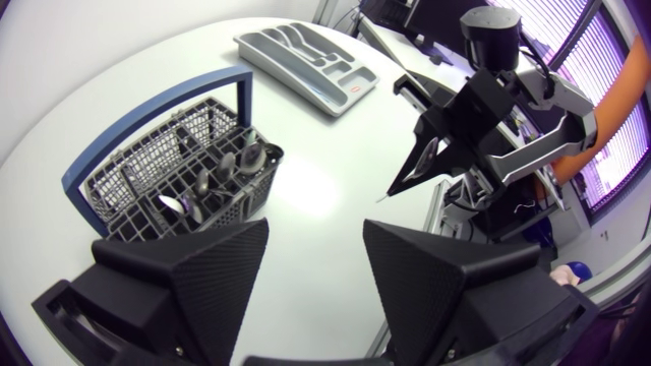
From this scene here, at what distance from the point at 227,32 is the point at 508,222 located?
2.061m

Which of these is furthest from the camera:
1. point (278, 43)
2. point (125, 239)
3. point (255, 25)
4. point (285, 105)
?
point (255, 25)

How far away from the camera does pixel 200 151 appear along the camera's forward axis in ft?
0.790

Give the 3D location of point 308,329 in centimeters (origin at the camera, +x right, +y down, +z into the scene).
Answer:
(-1.0, 23.4, 26.9)

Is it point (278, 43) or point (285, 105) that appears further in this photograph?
point (278, 43)

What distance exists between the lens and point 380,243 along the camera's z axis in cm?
8.8

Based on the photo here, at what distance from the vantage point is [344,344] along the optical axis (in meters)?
0.267

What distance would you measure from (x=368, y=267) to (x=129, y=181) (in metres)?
0.366

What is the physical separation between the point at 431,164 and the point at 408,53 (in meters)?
1.093

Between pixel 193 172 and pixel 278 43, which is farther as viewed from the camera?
pixel 278 43

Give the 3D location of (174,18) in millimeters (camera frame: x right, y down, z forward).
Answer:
(-449, -466, 517)

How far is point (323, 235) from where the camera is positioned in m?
0.362

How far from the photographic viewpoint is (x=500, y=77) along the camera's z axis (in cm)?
14.0

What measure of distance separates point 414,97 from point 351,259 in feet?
0.869

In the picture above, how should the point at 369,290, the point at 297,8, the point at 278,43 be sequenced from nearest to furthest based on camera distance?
the point at 369,290 < the point at 278,43 < the point at 297,8

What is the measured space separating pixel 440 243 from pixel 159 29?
0.813 metres

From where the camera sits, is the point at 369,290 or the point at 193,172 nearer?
the point at 193,172

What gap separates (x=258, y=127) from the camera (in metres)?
0.446

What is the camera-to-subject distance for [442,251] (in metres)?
0.053

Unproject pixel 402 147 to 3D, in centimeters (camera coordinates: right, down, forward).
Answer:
(21.7, -4.5, 55.1)

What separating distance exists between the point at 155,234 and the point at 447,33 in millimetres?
1517

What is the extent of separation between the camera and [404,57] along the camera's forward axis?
3.172 ft

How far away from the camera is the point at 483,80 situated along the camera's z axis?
0.140m
